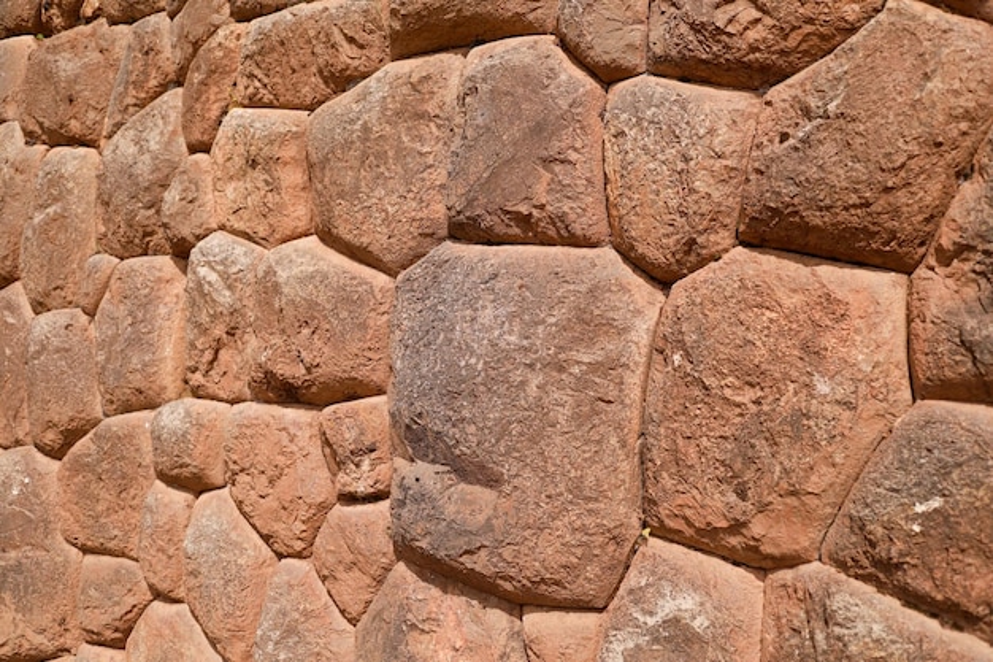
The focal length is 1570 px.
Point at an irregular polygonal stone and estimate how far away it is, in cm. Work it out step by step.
Position in the image: (521, 416)
Opposite edges: (517, 248), (524, 600)
Size in pixels = √((524 − 517)² + (600 − 248)²) = 352 px
Actual size ≈ 68.0 cm
Depth = focal length × actual size / size in pixels = 1570 × 68.0 / 352 = 303.3 cm
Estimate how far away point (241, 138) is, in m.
3.721
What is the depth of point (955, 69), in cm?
256.9
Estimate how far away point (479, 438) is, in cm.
307.0
